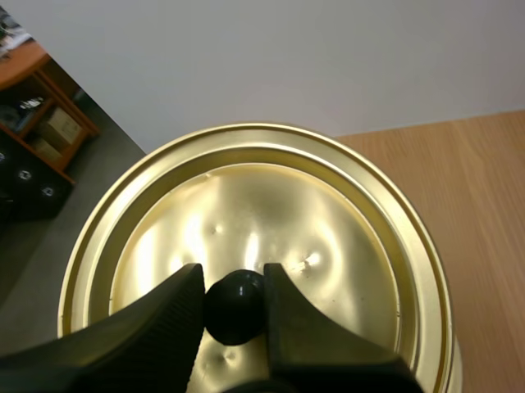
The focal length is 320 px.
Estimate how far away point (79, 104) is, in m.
2.92
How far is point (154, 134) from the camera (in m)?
0.58
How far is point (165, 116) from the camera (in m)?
0.53
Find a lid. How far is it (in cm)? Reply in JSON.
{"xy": [228, 198], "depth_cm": 15.1}
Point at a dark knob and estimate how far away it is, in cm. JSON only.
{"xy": [234, 302], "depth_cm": 11.6}
